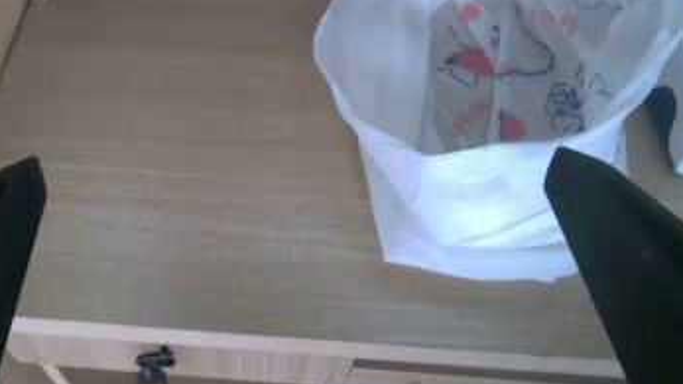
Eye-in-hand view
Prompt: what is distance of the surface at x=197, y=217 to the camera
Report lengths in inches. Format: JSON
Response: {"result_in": 18.7}

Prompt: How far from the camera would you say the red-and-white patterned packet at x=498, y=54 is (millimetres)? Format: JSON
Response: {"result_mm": 604}

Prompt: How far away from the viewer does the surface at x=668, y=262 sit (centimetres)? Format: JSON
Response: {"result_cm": 10.3}

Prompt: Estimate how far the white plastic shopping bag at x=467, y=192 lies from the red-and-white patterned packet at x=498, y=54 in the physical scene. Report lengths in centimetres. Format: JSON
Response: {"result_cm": 23.5}

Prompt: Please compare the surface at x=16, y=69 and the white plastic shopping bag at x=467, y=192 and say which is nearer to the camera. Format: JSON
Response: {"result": "white plastic shopping bag at x=467, y=192"}

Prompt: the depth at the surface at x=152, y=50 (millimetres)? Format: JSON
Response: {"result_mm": 569}

